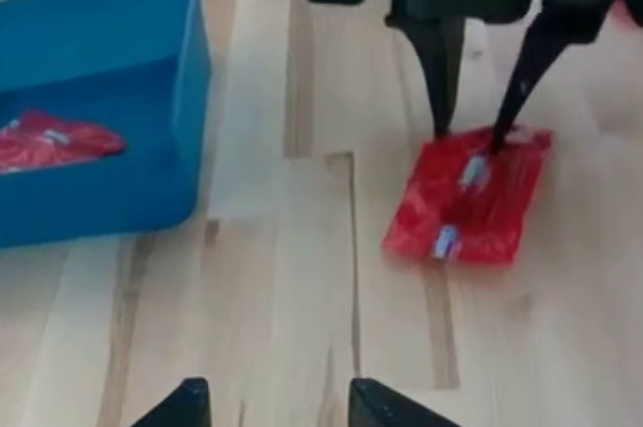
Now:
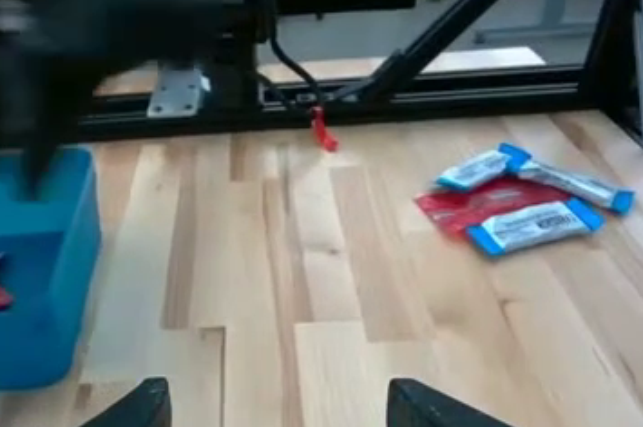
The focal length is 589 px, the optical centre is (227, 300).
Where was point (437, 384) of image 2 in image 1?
[598, 201]
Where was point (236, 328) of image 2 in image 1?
[364, 152]
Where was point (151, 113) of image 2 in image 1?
out of view
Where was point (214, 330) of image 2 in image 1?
[341, 156]
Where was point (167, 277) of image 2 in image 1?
[285, 100]
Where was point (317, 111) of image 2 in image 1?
out of view
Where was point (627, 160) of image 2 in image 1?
out of view
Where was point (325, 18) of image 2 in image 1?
out of view
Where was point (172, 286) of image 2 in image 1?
[292, 110]
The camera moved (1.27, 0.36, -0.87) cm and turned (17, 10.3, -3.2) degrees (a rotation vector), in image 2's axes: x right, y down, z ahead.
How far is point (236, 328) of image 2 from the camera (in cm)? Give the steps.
Match in image 1: (364, 152)
Lens distortion: small
With the camera's turn undone = (364, 152) rotated by (-17, -10.3, 3.2) degrees = (256, 336)
Parallax in x = 256 - 236 = 20 px
Pixels from centre = 256 - 227 = 29 px
Depth = (focal length × move right - pixels from centre × move ahead) / parallax = (589 × 1.27 - 29 × (-0.87)) / 20 = (748.03 - (-25.23)) / 20 = 773.26 / 20 = 38.7 cm
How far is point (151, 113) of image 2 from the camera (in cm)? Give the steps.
Match in image 1: out of view, so can't triangulate
Estimated depth ≈ 58.4 cm
